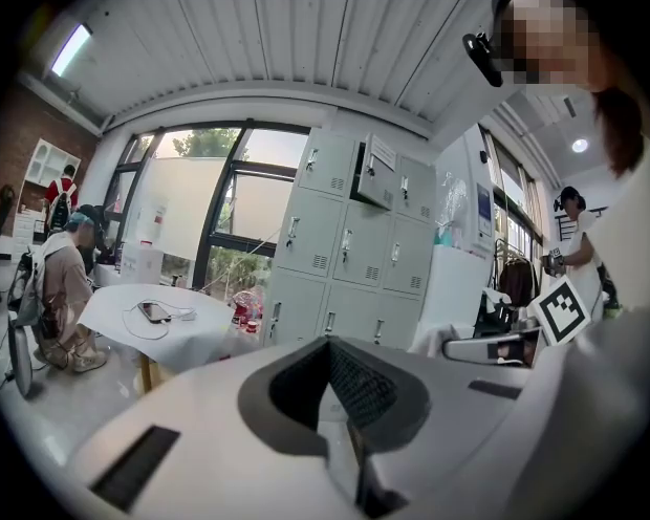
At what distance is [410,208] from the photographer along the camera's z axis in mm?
896

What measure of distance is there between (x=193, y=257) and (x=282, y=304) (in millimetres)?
1438

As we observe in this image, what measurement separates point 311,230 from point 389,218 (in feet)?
1.512

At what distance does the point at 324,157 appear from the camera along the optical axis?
2.798 feet

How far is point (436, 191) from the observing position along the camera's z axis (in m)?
0.928

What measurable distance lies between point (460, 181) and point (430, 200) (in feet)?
1.834

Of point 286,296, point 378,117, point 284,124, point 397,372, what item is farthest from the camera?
point 284,124

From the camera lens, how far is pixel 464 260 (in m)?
0.860

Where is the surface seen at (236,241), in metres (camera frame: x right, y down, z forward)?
(-0.895, -0.187, 1.475)

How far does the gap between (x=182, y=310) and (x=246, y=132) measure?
212.4cm

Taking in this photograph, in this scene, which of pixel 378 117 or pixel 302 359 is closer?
pixel 302 359

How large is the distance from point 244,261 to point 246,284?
0.826 ft

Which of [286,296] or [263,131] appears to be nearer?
[286,296]

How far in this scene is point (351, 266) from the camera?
84.2 centimetres

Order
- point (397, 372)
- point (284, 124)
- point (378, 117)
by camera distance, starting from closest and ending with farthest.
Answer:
point (397, 372) < point (378, 117) < point (284, 124)

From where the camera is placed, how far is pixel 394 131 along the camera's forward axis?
1.429m

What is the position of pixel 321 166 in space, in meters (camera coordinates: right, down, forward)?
(-0.022, -0.552, 0.849)

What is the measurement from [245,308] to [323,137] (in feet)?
4.647

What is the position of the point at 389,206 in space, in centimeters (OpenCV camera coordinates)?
(38.2, -32.2, 87.2)

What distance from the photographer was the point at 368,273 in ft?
2.787

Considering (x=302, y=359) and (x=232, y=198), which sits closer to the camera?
(x=302, y=359)

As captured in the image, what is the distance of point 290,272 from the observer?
81.1 cm

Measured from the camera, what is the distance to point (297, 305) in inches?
31.70
